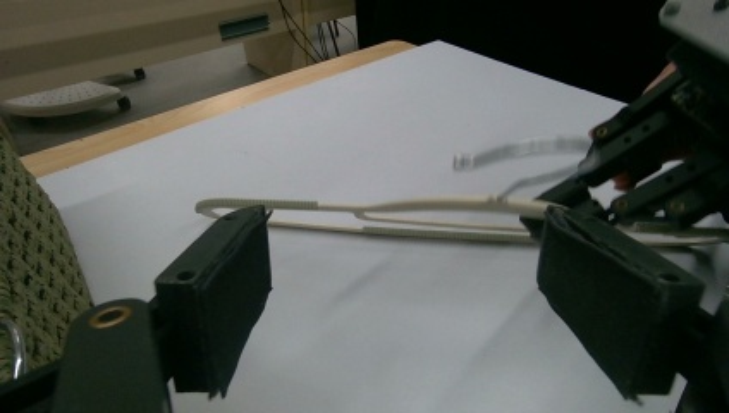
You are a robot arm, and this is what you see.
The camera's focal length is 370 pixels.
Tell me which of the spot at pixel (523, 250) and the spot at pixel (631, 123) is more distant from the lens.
the spot at pixel (523, 250)
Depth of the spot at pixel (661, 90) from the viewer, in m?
0.205 meters
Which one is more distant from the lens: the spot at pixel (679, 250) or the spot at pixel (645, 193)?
the spot at pixel (679, 250)
